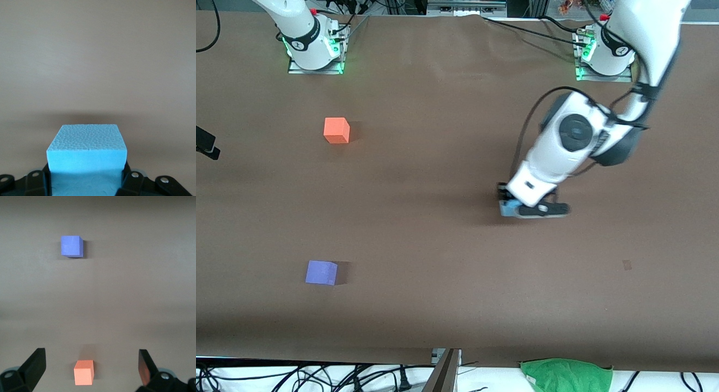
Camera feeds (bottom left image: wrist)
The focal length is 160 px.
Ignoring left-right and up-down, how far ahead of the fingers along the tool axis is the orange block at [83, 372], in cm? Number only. 36.2
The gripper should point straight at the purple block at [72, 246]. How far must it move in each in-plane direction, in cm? left by 8.6, up by 17.3
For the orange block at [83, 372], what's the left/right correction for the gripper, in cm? left by 5.6
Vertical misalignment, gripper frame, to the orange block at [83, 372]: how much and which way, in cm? down by 25.8
